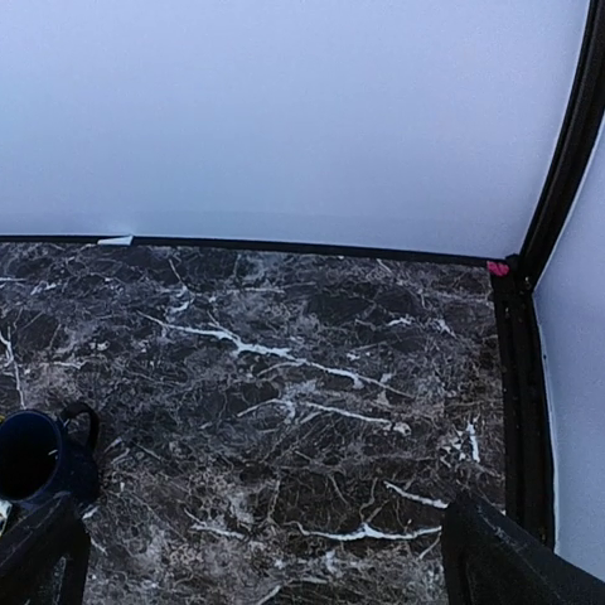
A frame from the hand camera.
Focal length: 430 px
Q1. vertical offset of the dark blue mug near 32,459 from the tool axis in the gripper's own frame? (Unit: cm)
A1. You'd move 21.8 cm down.

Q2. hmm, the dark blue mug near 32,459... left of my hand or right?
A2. Easy: left.

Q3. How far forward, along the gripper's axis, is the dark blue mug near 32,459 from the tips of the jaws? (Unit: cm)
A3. The dark blue mug near 32,459 is 21.0 cm ahead.

